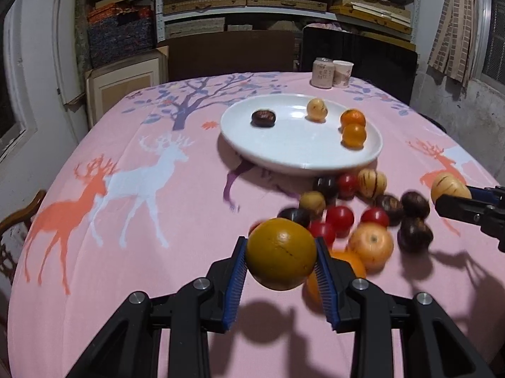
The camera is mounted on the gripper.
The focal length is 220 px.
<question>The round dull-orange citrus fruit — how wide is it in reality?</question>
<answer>My estimate is 3.5 cm.</answer>
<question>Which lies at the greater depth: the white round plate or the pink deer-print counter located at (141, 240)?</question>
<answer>I'd go with the white round plate.</answer>
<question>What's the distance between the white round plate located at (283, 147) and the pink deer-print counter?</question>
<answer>Around 22.9 cm.</answer>
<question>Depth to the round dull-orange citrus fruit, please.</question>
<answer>It's about 9.5 cm away.</answer>
